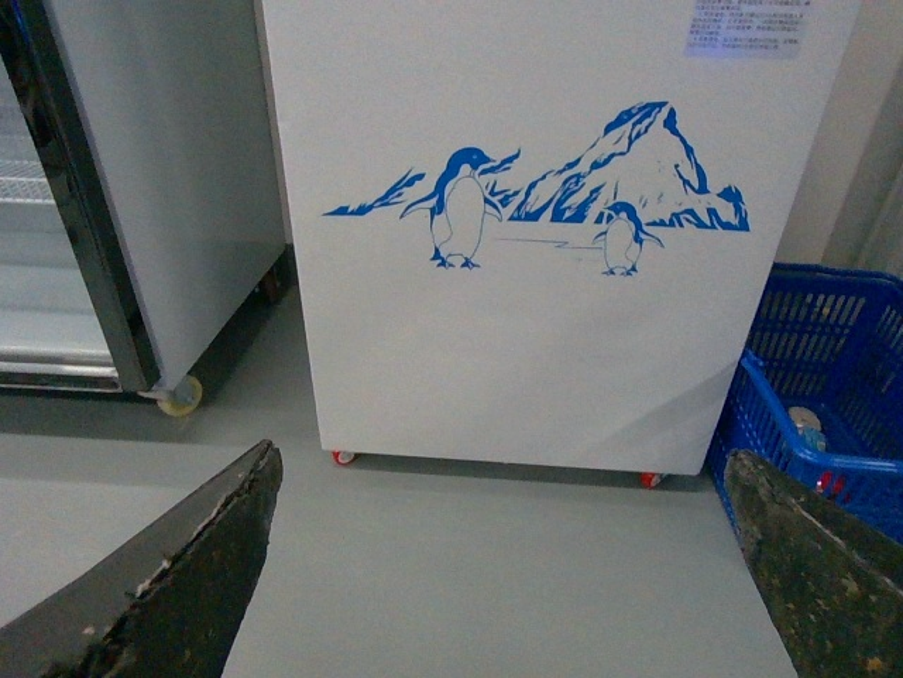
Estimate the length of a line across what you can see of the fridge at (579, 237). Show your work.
Physical span ≈ 48.9 cm
Edges: (294, 237), (779, 237)
Span in the image = 779 - 294 = 485 px
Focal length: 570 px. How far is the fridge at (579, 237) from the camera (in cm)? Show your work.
Depth = focal length · physical span / span in the image = 570 · 48.9 / 485 = 57.5 cm
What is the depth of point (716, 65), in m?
0.477
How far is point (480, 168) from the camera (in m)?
0.533
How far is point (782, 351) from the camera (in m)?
0.886
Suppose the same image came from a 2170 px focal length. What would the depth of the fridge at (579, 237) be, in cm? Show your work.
Depth = focal length · physical span / span in the image = 2170 · 48.9 / 485 = 218.8 cm
